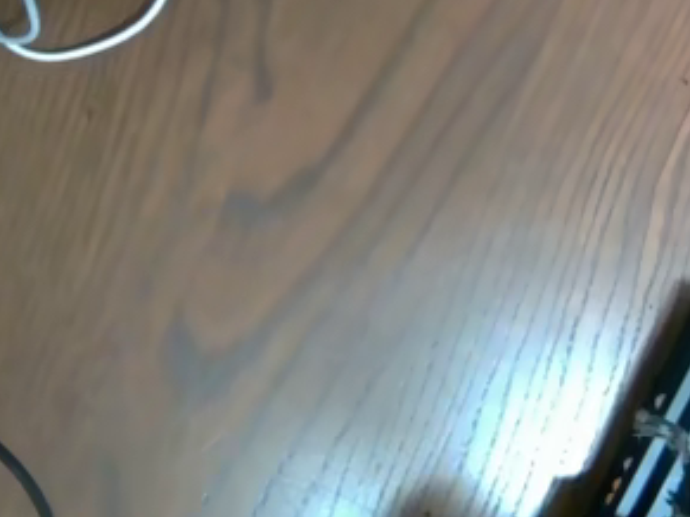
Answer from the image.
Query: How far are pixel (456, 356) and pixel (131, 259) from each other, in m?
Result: ~0.150 m
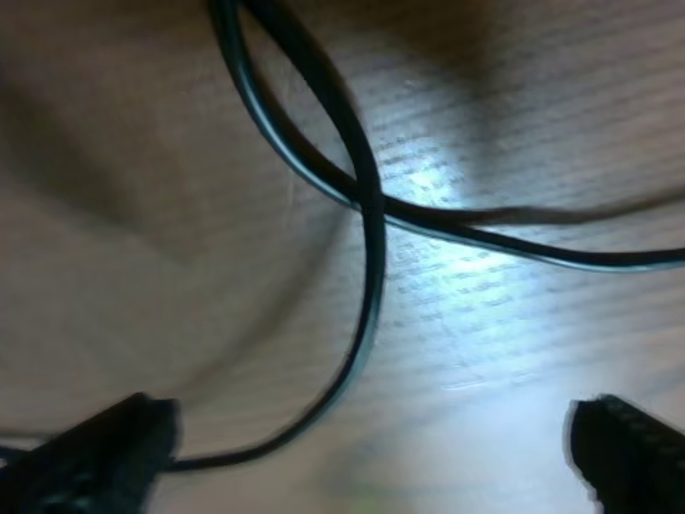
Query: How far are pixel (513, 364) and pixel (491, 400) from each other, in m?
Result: ~0.019 m
